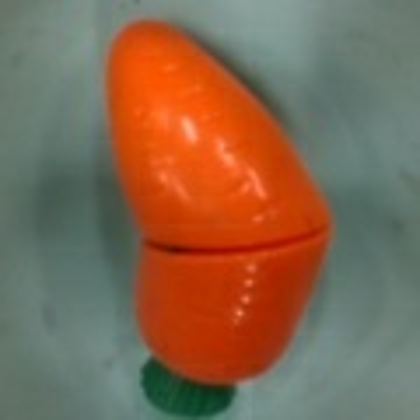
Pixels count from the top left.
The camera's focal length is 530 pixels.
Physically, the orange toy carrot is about 59 millimeters in length.
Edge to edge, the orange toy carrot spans 32 millimeters.
